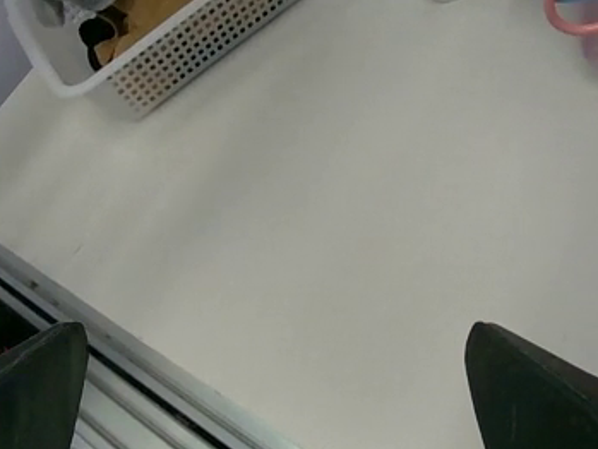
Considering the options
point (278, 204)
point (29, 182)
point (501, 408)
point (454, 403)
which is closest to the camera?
point (501, 408)

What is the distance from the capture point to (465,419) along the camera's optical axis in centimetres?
48.5

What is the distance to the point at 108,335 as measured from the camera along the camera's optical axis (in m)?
0.636

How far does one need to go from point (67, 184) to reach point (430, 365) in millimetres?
463

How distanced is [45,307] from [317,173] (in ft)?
1.023

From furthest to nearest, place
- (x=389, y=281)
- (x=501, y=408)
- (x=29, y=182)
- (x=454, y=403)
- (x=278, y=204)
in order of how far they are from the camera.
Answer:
(x=29, y=182) > (x=278, y=204) > (x=389, y=281) > (x=454, y=403) > (x=501, y=408)

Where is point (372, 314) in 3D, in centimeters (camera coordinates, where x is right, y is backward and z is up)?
(6.0, -55.0, -7.4)

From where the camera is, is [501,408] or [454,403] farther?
[454,403]

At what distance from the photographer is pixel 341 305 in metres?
0.564

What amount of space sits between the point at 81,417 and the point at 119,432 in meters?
0.046

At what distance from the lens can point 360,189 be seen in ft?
2.021

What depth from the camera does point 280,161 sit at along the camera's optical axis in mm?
664

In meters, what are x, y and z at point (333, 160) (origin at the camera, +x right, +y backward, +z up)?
(0.032, -0.642, 0.061)

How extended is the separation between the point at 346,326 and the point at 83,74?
18.38 inches

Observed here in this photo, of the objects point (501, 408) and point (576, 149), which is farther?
point (576, 149)

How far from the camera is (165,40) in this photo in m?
0.684

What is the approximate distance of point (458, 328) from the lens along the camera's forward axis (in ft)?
1.707

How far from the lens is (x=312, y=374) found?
542 millimetres

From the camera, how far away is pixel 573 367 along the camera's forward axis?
10.9 centimetres

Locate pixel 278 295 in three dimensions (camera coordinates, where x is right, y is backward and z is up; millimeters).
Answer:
(-18, -590, -63)

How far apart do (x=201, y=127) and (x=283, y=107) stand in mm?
94

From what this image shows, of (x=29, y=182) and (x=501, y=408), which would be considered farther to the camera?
(x=29, y=182)

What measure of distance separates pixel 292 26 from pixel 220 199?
0.744 feet
